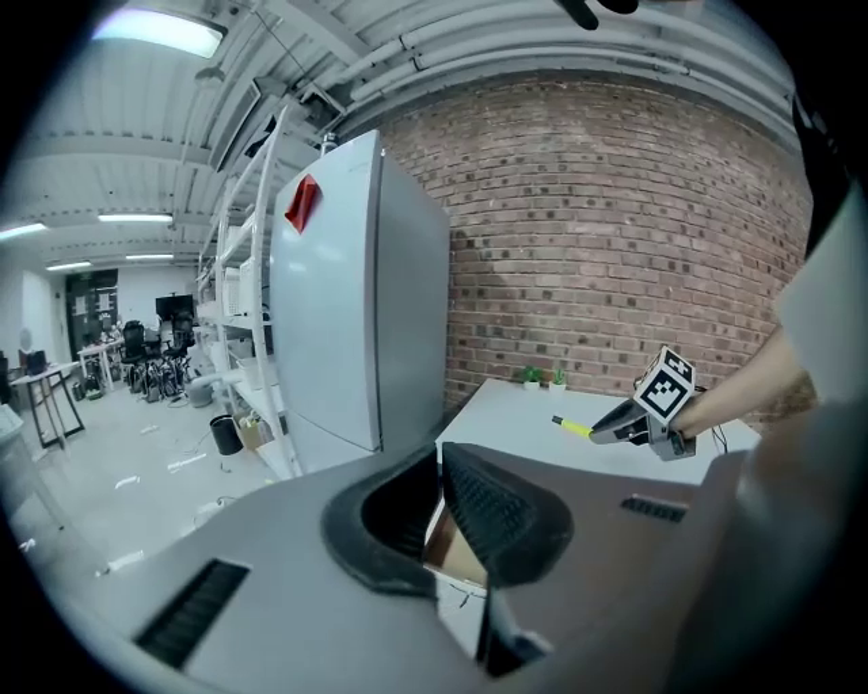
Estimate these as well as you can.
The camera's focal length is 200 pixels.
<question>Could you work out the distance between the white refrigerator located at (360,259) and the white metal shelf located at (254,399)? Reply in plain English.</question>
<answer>They're about 98 cm apart.</answer>
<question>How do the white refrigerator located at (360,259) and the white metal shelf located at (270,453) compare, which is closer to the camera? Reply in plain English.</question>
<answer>The white refrigerator.</answer>
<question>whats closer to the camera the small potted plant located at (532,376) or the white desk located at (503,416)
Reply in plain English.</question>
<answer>The closer one is the white desk.</answer>
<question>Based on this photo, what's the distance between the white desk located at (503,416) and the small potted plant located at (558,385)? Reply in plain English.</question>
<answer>Close to 31 cm.</answer>
